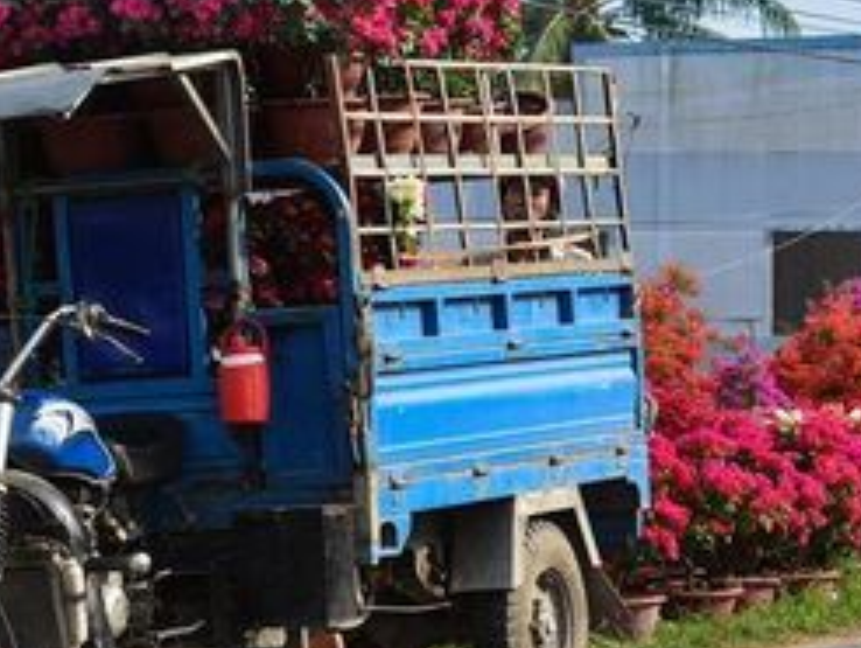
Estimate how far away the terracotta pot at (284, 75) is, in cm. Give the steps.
Opposite edges: (253, 71), (324, 71)
Real size ~ 29.1 cm
Apparent size = 324 - 253 = 71 px
Focal length ~ 3190 px
Distance = focal length * real size / apparent size = 3190 * 29.1 / 71 = 1307.5 cm
